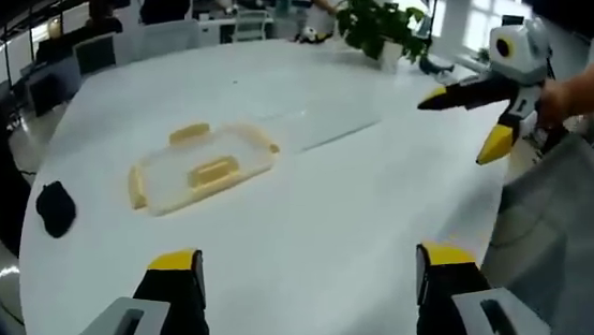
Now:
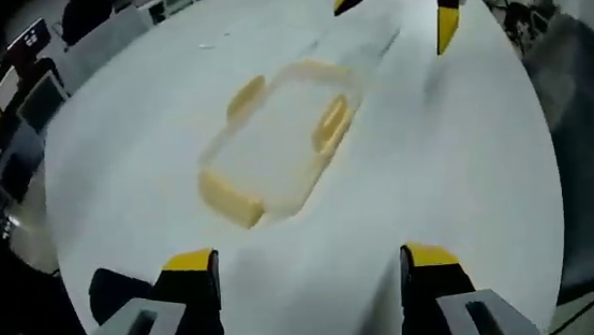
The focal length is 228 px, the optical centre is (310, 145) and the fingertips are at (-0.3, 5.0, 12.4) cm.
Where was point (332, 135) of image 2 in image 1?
[210, 183]
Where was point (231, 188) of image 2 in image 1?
[139, 184]
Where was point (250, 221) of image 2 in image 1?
[137, 206]
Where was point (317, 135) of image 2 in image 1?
[193, 176]
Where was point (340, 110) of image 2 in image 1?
[222, 167]
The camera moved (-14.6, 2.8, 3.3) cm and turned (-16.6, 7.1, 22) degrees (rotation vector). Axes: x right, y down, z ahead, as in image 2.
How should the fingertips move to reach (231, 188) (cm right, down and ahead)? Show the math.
Match in image 1: (139, 184)
Lens distortion: too large to triangulate
Depth by eye: about 17.4 cm
Right of the camera: about -6.4 cm
Down from the camera: about 3.4 cm
From the fingertips = (right, down, depth) - fingertips = (-6.4, 3.4, 17.4) - (-0.3, 5.0, 12.4) = (-6.1, -1.6, 5.0) cm
Would closing now pinch that exact spot? no
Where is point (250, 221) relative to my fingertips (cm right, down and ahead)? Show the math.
Match in image 1: (137, 206)
Lens distortion: too large to triangulate
Depth by eye: about 16.6 cm
Right of the camera: about -4.6 cm
Down from the camera: about 5.9 cm
From the fingertips = (right, down, depth) - fingertips = (-4.6, 5.9, 16.6) - (-0.3, 5.0, 12.4) = (-4.3, 0.9, 4.2) cm
Would closing now pinch that exact spot? no
